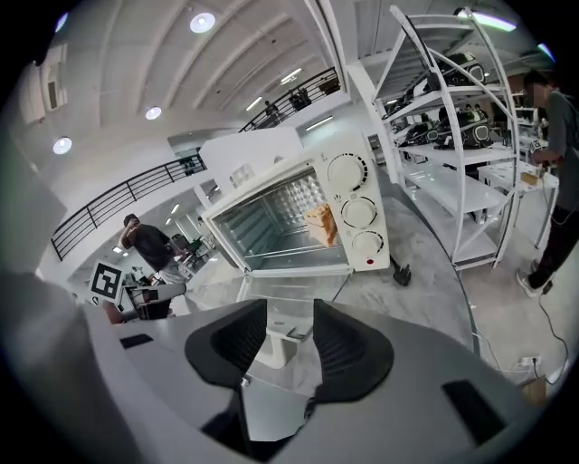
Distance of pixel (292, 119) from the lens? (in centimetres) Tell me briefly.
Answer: From the viewpoint of this photo, pixel (292, 119) is 380.4 cm away.
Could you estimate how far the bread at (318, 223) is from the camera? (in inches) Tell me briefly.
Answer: The distance between the lens and the bread at (318, 223) is 9.7 in.
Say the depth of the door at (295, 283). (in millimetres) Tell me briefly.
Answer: The estimated depth of the door at (295, 283) from the camera is 345 mm.
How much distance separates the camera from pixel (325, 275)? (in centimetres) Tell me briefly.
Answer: From the lens, pixel (325, 275) is about 31.9 cm away.
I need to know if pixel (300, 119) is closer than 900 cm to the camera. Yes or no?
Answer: yes
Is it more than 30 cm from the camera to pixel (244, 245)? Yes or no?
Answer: yes
